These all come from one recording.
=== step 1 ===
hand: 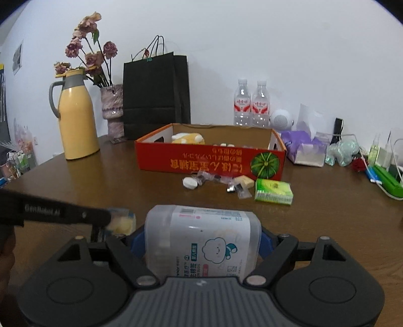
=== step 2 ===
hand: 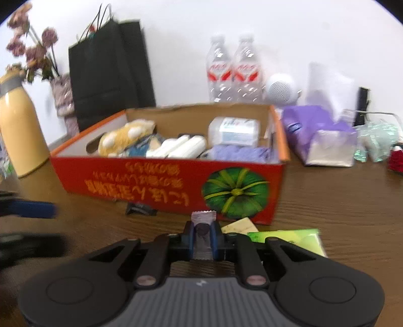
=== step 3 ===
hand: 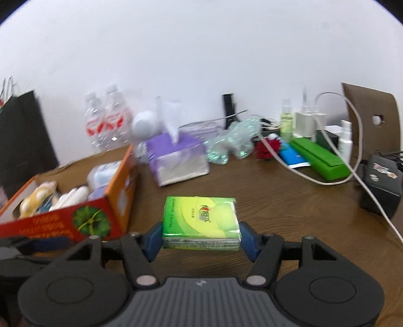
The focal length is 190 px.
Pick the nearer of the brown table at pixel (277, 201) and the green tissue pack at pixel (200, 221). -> The green tissue pack.
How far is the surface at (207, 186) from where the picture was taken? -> ~31.9 centimeters.
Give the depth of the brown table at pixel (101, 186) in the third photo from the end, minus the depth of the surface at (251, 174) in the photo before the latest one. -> 22.2 centimeters.
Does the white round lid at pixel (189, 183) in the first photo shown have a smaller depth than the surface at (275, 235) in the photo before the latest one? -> No.
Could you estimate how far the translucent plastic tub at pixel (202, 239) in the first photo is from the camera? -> ~10.1 centimeters.
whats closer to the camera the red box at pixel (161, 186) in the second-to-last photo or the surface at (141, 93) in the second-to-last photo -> The red box at pixel (161, 186) in the second-to-last photo.
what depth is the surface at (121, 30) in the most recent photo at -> ~34.5 centimeters.
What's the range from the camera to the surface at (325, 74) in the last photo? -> ~45.5 centimeters.
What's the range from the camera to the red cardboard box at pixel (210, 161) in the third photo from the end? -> ~37.8 centimeters.
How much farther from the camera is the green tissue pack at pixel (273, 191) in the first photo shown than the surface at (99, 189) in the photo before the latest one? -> 8.3 centimeters.
